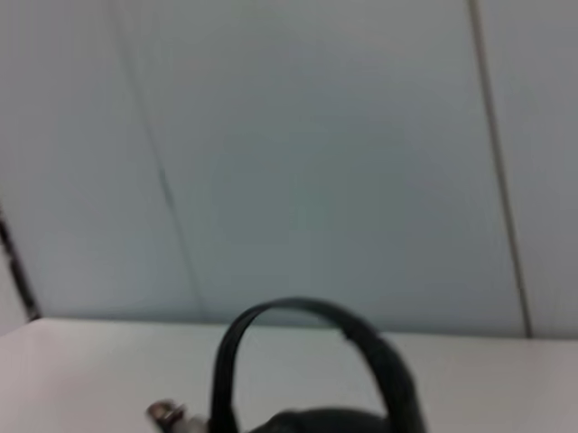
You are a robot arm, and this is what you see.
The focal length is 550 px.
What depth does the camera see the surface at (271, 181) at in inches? Depth: 22.7 inches.
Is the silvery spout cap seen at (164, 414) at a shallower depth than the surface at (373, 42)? yes
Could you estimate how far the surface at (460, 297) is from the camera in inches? Approximately 19.7 inches.
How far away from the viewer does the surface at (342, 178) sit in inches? I'd estimate 20.7 inches.
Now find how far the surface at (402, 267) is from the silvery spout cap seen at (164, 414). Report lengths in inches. About 11.4 inches, straight-line.
